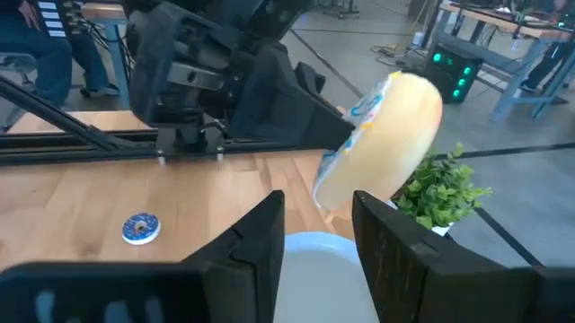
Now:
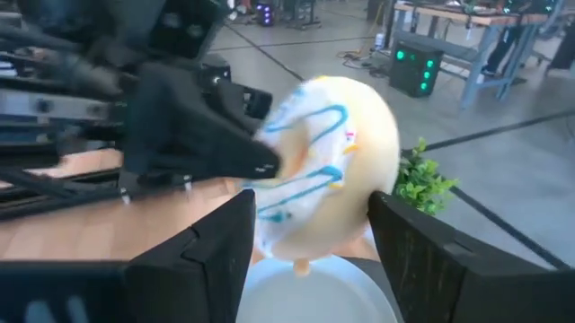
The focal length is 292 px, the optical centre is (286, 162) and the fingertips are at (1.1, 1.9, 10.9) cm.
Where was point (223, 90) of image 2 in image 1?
[303, 71]
